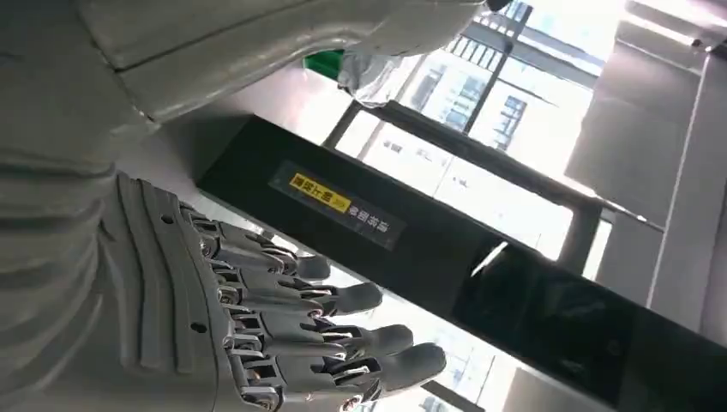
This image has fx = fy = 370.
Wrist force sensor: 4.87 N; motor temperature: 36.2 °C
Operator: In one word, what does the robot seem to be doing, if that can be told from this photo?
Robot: Unclear
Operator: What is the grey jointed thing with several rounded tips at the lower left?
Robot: a robotic hand
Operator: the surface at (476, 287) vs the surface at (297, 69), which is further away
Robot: the surface at (297, 69)
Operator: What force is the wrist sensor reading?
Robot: 4.87 N
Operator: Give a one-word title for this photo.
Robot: Robotics
